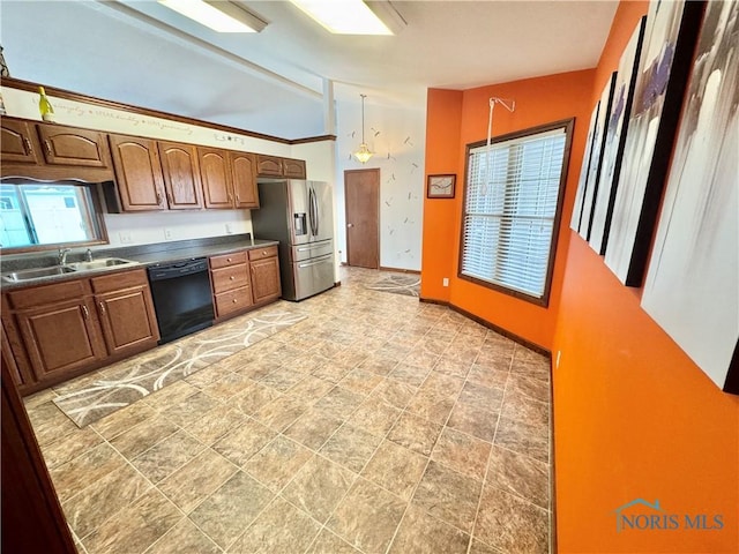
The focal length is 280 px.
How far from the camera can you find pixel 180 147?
3.16m

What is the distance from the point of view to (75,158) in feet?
8.02

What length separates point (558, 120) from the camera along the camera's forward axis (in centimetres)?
248

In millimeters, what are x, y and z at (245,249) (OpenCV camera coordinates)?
(-1646, -360, 3750)

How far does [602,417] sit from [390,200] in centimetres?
530

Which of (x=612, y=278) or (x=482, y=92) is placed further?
(x=482, y=92)

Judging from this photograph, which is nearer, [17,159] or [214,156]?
[17,159]

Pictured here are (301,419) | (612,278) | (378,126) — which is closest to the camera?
(612,278)

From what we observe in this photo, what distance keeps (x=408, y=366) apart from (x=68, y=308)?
2.94 metres

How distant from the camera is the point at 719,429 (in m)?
0.39

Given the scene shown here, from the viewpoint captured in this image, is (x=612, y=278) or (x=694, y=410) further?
(x=612, y=278)

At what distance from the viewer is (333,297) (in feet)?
15.1

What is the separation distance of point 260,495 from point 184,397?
1175 millimetres

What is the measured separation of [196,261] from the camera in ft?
10.5

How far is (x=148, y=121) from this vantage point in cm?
313

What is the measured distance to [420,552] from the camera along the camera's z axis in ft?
4.12

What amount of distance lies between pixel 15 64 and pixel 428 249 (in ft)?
17.0

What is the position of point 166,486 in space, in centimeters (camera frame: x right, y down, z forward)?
(-111, 115, 155)

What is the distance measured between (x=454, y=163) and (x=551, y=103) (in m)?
1.19

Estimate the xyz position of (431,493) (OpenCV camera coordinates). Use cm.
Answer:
(33, 115, 150)

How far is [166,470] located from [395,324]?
2474 mm

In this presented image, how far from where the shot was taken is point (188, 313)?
3213mm

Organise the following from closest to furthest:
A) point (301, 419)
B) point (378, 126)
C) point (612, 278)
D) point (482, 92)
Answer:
1. point (612, 278)
2. point (301, 419)
3. point (482, 92)
4. point (378, 126)
